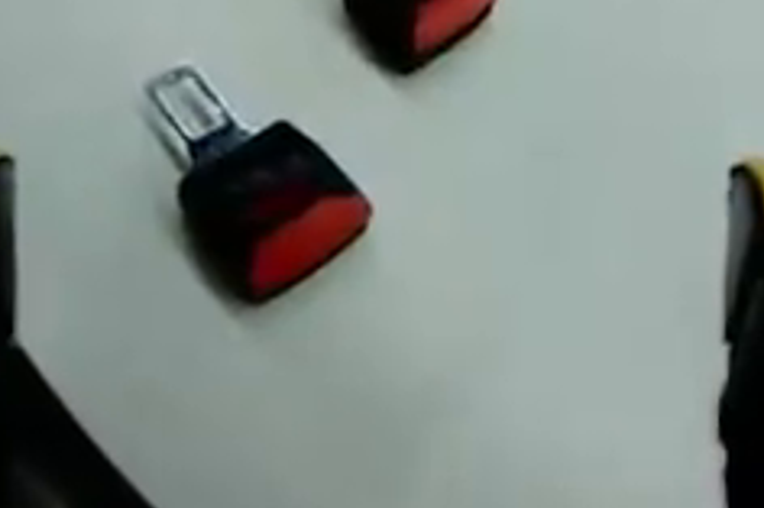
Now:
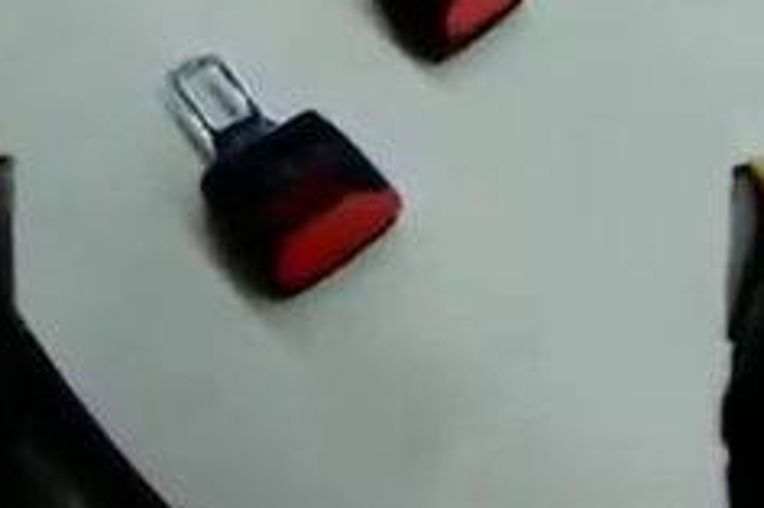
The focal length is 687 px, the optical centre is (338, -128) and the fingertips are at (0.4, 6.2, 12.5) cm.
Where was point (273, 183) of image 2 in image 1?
[247, 190]
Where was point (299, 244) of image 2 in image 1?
[272, 249]
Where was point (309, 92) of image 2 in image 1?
[281, 103]
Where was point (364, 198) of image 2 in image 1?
[335, 205]
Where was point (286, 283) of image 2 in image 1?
[261, 288]
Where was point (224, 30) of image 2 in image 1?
[198, 43]
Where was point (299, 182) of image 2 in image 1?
[272, 190]
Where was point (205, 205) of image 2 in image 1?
[182, 212]
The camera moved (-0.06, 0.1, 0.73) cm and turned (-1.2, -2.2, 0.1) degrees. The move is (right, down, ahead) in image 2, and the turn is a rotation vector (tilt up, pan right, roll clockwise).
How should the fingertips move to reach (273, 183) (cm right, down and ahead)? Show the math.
Match in image 1: (247, 190)
Lens distortion: too large to triangulate
Depth ~ 19.0 cm
Right of the camera ~ -2.0 cm
Down from the camera ~ 9.3 cm
From the fingertips = (right, down, depth) - fingertips = (-2.0, 9.3, 19.0) - (0.4, 6.2, 12.5) = (-2.4, 3.1, 6.5) cm
Would the fingertips close on that exact spot? no
